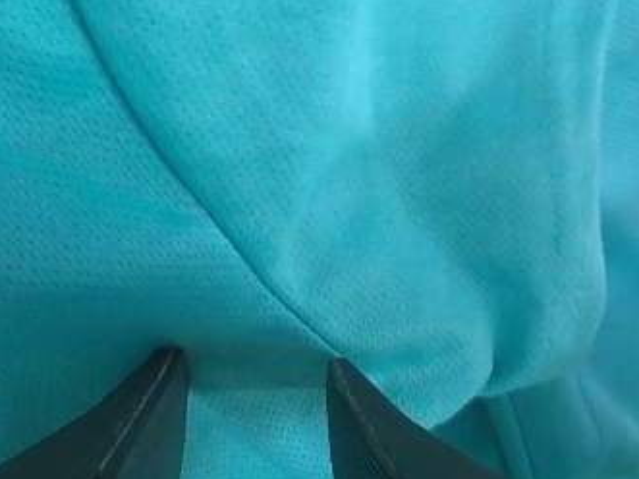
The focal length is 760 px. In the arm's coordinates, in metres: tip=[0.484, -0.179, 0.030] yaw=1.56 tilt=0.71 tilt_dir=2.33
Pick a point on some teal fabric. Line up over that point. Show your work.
Teal fabric: pixel (37, 97)
Going straight down, the gripper lands at: (237, 360)
Gap right in the picture ≈ -0.034 m
Gap up in the picture ≈ 0.056 m
Picture right, in the arm's axes = (cos(yaw), sin(yaw)) = (cos(1.56), sin(1.56)) = (0.011, 1.000)
Picture up, in the arm's axes = (-sin(yaw), cos(yaw)) = (-1.000, 0.011)
Move = gap right × picture right + gap up × picture up = -0.034 × (0.011, 1.000) + 0.056 × (-1.000, 0.011) = (-0.056, -0.033) m
Goal = tip + move = (0.484, -0.179) + (-0.056, -0.033) = (0.428, -0.212) m
Distance to move = √((-0.056)² + (-0.033)²) = 0.065 m
Already lined up (within 0.02 m)? 0.065 ≥ 0.02, so no
